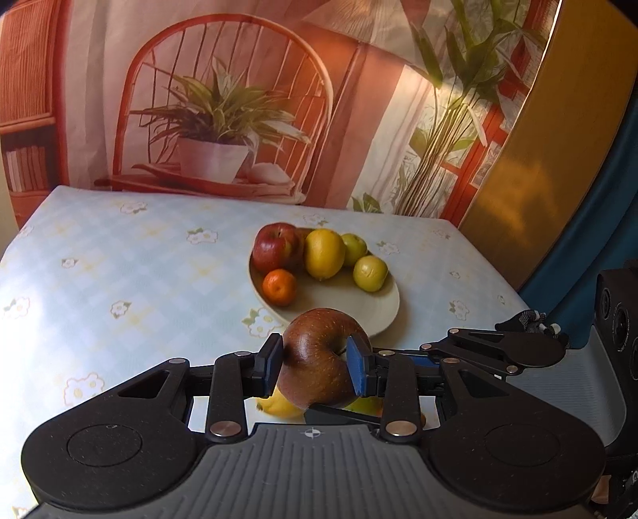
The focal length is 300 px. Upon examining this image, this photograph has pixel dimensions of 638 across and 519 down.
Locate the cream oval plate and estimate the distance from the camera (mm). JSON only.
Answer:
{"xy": [379, 315], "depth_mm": 369}

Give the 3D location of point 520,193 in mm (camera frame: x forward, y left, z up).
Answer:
(696, -605, 223)

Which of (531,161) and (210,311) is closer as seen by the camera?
(210,311)

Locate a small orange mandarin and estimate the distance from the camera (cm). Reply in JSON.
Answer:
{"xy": [279, 286], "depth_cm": 32.3}

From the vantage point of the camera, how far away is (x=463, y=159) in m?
0.675

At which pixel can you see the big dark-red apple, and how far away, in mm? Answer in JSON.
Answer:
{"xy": [319, 359], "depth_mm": 151}

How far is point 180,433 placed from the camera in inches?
2.12

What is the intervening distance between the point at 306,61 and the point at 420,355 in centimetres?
51.0

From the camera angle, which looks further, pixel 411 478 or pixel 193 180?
pixel 193 180

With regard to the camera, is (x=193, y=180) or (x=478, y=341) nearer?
(x=478, y=341)

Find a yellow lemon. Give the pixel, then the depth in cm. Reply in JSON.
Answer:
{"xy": [324, 254], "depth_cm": 36.4}

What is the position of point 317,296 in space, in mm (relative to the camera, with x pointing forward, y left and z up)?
(371, -5, -34)

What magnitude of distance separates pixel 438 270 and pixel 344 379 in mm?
417

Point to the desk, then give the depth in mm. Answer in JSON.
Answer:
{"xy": [120, 280], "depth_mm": 300}

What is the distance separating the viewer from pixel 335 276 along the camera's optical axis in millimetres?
408

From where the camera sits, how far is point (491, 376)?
7.9 cm

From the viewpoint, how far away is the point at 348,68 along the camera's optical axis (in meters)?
0.467

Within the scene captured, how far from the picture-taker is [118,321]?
261 millimetres

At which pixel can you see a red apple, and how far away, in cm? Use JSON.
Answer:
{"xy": [275, 248], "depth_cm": 33.7}

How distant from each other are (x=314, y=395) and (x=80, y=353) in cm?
23.8

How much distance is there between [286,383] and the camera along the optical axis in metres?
0.156

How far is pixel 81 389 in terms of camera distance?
0.194m

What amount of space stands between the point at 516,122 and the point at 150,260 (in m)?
0.898
